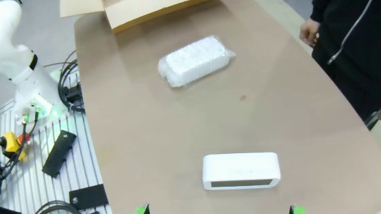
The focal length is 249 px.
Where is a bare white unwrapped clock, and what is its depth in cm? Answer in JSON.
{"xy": [240, 169], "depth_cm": 41.4}
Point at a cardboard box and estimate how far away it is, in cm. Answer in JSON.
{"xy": [162, 2], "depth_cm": 57.3}
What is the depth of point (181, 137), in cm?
52.6
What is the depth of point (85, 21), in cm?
73.9
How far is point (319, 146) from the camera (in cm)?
50.3
